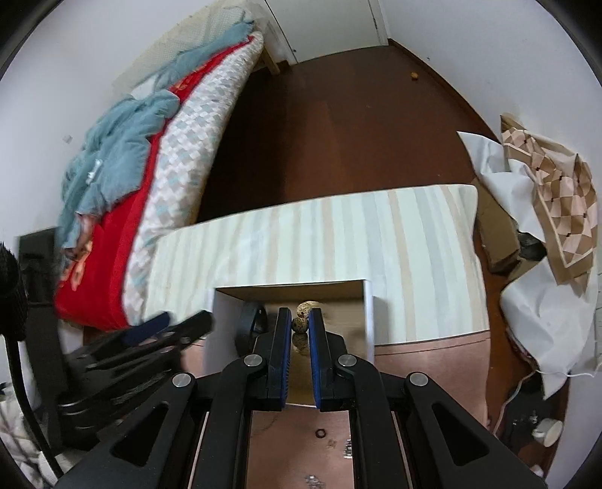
<question>What's the distance from my viewpoint to the spot at pixel column 409, row 331?
a: 0.370 m b: 0.591 m c: 0.231 m</question>
<answer>c</answer>
<question>I'd like to know which is nearer the camera: the spot at pixel column 418, row 245 or the spot at pixel column 306, row 135.
a: the spot at pixel column 418, row 245 b: the spot at pixel column 306, row 135</question>
<answer>a</answer>
<question>What's the z-distance of the spot at pixel column 426, row 431 from the camera?
a: 0.081 m b: 0.040 m c: 0.057 m d: 0.028 m</question>
<answer>b</answer>
